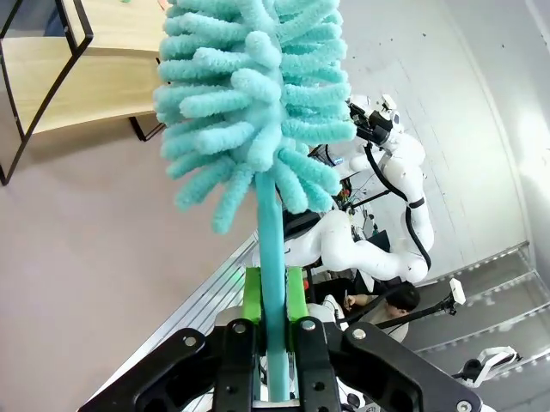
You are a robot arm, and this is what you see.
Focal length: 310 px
Q: Would you say the spot at pixel (483,317) sits under 1.4 m away from the camera?
A: No
Q: Is the spot at pixel (422,329) nearer the camera than the spot at pixel (529,79) is?
A: No
Q: Which object, the spot at pixel (506,331) or the spot at pixel (429,97), has more distance to the camera? Use a full sentence.
A: Between the spot at pixel (506,331) and the spot at pixel (429,97), the greater distance from the camera belongs to the spot at pixel (429,97).
Q: How far is the spot at pixel (467,224) from me, looking through this camera? [metres] Use a full sentence.
A: In camera coordinates, the spot at pixel (467,224) has a depth of 3.42 m.
Q: Could you estimate how far the spot at pixel (355,166) is from the camera? [metres] Use a full sentence.
A: The spot at pixel (355,166) is at a depth of 2.08 m.
